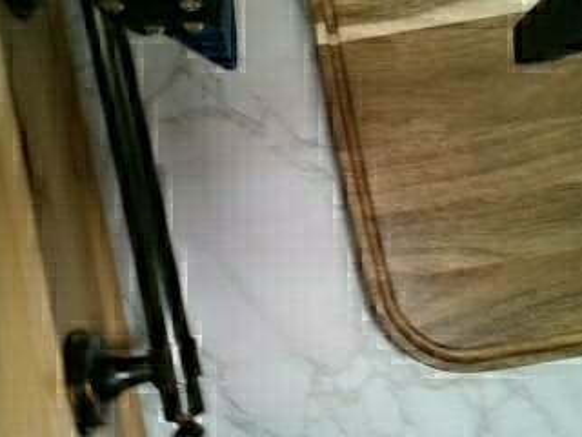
Query: What's the camera's distance to the tray at (504, 182) (m)?
Result: 0.370 m.
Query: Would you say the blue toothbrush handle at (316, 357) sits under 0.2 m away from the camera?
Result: Blue toothbrush handle not visible.
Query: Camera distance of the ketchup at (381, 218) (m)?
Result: No ketchup visible.
Query: At which pixel can you see the worktop, and how far away, in m?
Result: (259, 226), 0.375 m
